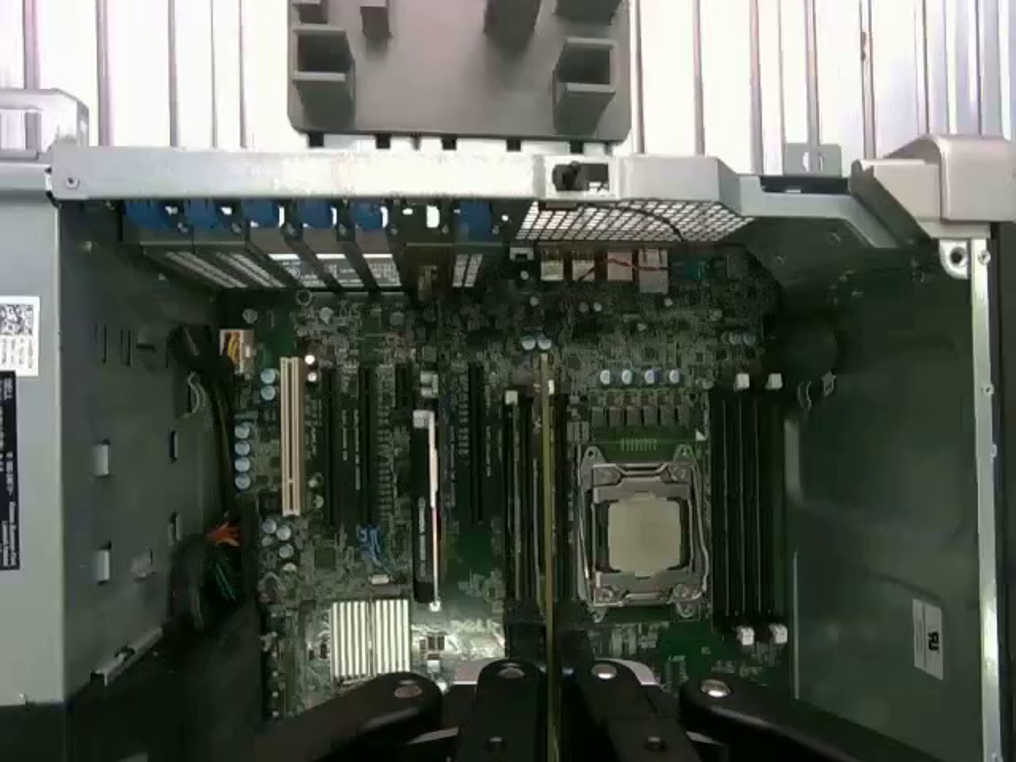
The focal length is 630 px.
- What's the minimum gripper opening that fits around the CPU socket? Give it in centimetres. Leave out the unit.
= 7
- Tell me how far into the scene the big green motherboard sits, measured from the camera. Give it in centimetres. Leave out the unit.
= 36
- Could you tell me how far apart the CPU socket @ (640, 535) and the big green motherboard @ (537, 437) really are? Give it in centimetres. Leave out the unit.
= 8
